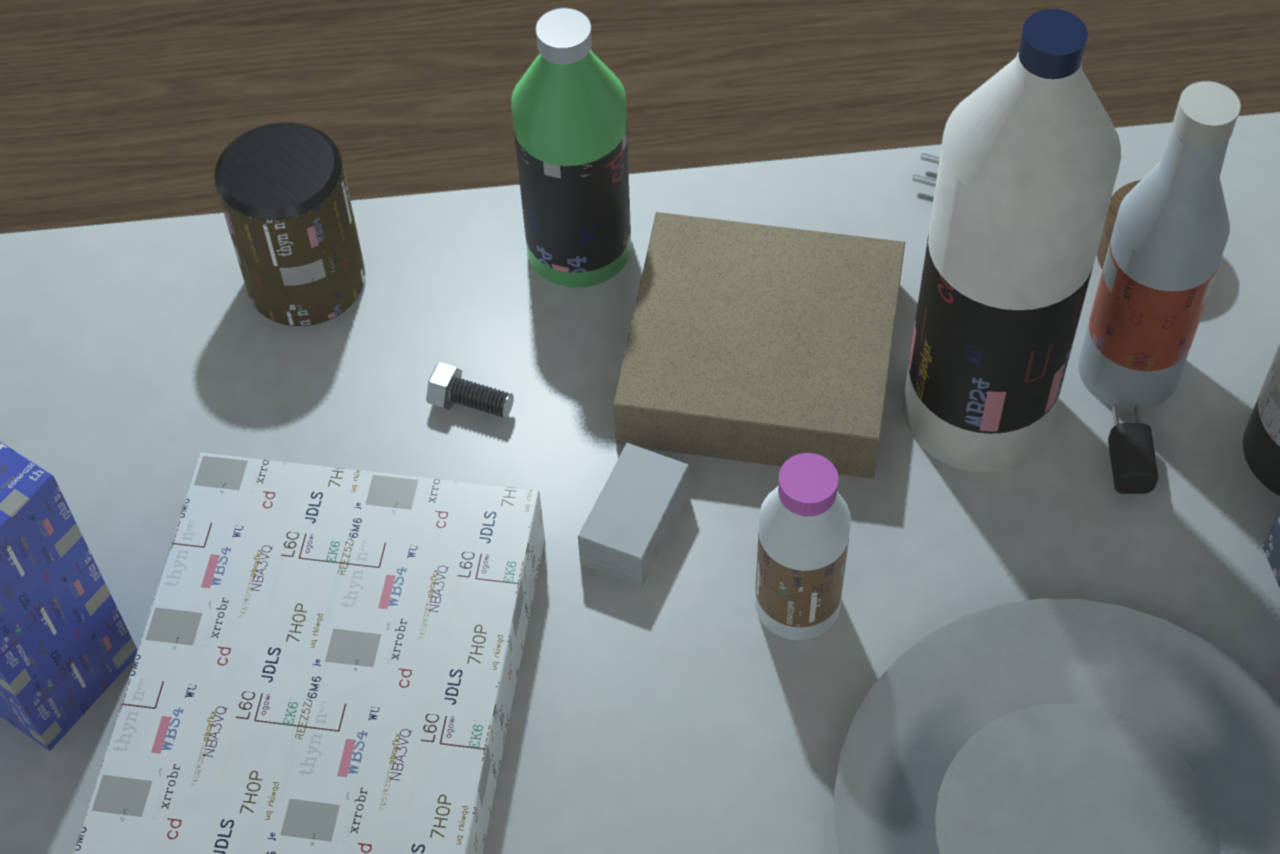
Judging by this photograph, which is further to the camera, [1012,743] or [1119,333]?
[1119,333]

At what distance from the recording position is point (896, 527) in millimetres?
1162

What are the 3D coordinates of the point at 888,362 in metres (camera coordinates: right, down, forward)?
(0.143, -0.037, 1.175)

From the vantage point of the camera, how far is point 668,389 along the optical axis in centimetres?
116.7

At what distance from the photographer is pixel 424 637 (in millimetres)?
1070

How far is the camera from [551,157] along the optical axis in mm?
1165

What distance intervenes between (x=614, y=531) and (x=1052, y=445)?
26.7 cm

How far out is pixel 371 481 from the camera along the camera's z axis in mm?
1125

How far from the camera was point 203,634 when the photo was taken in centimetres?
107.4

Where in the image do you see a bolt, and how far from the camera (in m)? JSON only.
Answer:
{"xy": [465, 392], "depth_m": 1.197}

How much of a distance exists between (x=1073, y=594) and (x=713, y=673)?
0.207 m

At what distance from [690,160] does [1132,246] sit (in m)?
1.425

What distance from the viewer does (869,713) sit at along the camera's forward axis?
1073mm

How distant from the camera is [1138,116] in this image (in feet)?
8.245

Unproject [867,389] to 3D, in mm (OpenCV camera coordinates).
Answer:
(130, -21, 1165)

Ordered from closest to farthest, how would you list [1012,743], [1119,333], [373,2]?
1. [1012,743]
2. [1119,333]
3. [373,2]

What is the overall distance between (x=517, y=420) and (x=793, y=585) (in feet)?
0.730

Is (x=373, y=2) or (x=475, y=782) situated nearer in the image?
(x=475, y=782)
